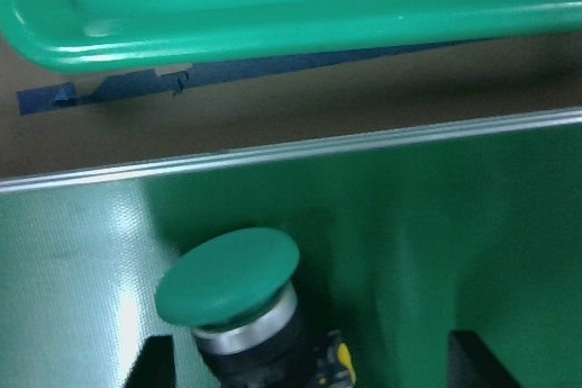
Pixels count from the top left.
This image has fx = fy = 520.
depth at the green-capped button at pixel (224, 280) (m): 0.13
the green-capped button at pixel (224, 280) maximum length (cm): 4
